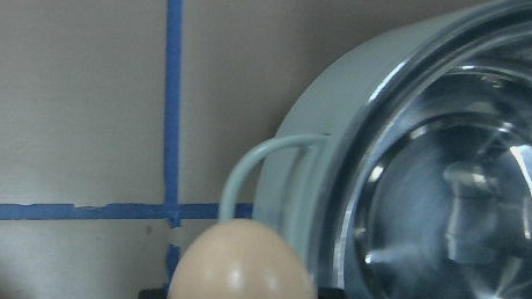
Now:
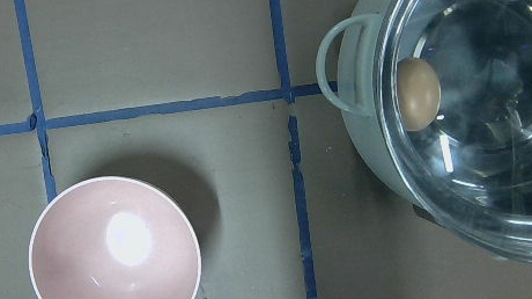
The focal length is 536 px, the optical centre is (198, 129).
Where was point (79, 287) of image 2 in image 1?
out of view
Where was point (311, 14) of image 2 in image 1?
[222, 106]
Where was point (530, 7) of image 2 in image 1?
[523, 146]
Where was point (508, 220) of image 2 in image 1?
out of view
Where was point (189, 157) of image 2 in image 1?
[13, 290]
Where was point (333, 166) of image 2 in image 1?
out of view
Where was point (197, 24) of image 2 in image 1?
[55, 95]
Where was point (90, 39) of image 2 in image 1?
out of view
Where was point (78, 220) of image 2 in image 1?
out of view
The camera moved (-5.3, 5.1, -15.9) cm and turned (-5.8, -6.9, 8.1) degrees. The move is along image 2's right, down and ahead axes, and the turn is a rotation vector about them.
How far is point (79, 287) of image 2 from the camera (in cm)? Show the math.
In image 1: out of view, so can't triangulate
Depth by eye ~ 50.2 cm
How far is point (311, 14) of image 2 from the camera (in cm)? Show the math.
In image 1: (222, 106)
Lens distortion: small
Without the rotation = (222, 106) rotated by (5.8, 6.9, -8.1) degrees = (280, 43)
Parallax in x = 280 - 311 = -31 px
Pixels from centre = 280 - 198 = 82 px
Depth = (focal length * move right - pixels from centre * move ahead) / parallax = (536 * (-5.3) - 82 * (-15.9)) / (-31) = (-2840.8 - (-1303.8)) / (-31) = -1537 / (-31) = 49.6 cm
